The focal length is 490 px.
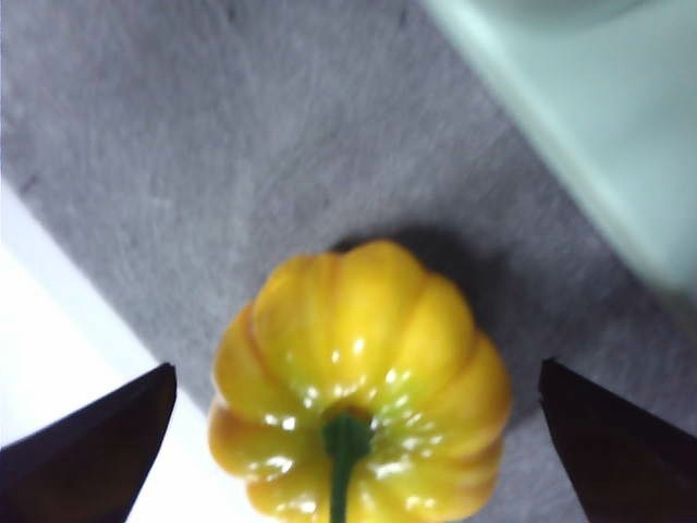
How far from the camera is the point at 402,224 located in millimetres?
155

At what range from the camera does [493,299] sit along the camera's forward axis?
6.08 inches

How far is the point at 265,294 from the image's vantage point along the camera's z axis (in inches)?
4.99

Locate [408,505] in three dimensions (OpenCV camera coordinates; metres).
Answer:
(0.012, 0.057, 0.115)

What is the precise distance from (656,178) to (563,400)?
50 millimetres

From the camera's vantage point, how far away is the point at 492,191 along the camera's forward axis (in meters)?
0.15

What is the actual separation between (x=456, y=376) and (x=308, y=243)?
0.07 metres

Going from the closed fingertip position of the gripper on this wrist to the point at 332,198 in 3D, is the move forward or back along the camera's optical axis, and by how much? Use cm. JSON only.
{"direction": "forward", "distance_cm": 3.4}

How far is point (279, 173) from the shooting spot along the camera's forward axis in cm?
15.9

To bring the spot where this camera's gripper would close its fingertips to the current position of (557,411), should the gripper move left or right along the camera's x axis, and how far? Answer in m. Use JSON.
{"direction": "right", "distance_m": 0.044}

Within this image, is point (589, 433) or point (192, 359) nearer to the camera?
point (589, 433)

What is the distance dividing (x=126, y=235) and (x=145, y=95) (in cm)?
4.9

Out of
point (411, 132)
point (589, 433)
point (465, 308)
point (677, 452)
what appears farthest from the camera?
point (411, 132)

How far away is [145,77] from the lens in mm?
161

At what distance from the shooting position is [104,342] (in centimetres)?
18.5

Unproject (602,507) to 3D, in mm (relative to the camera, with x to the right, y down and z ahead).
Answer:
(48, 49, 97)

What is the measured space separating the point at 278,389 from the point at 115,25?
13.0 cm

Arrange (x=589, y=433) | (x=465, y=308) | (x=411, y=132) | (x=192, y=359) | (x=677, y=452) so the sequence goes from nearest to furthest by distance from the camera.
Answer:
1. (x=677, y=452)
2. (x=589, y=433)
3. (x=465, y=308)
4. (x=411, y=132)
5. (x=192, y=359)

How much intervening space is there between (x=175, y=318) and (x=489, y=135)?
123mm

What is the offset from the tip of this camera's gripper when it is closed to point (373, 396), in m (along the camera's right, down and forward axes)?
(0.003, 0.001, -0.012)

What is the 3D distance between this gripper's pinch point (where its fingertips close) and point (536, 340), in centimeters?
6.4

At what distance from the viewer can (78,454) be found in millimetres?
87

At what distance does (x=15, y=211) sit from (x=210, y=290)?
0.08 metres

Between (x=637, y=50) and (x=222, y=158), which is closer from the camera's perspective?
(x=637, y=50)

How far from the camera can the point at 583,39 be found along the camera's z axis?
0.09 m

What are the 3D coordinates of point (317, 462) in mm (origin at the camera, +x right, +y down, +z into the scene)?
(-9, 47, 114)

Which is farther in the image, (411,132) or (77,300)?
(77,300)
